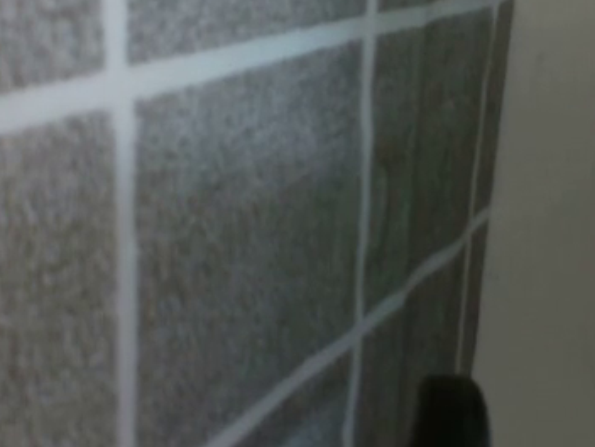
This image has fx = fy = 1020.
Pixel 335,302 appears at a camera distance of 12.6 cm.
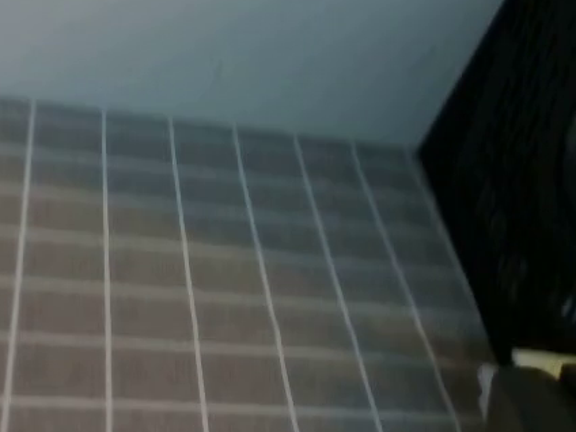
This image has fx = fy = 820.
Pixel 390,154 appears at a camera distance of 66.1 cm.
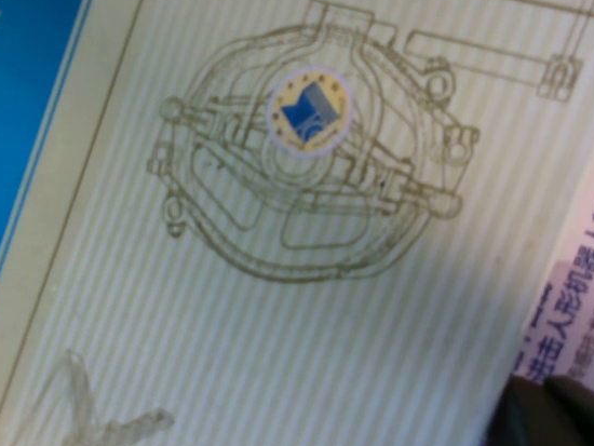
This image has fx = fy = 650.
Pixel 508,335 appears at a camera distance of 11.2 cm.
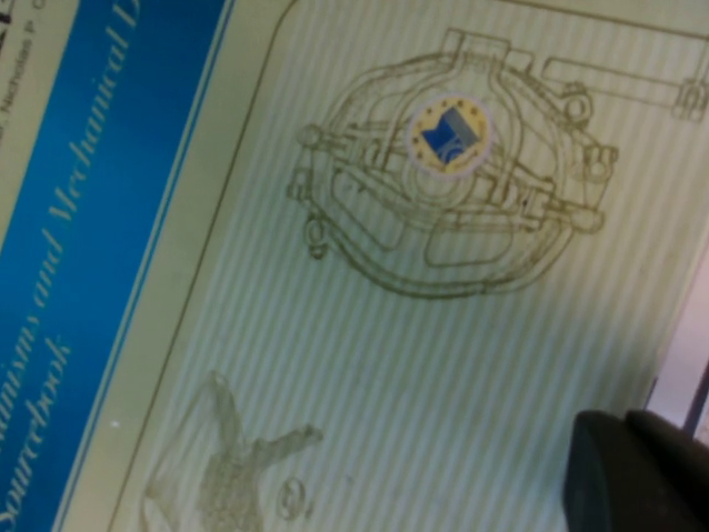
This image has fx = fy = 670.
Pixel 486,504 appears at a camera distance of 13.3 cm.
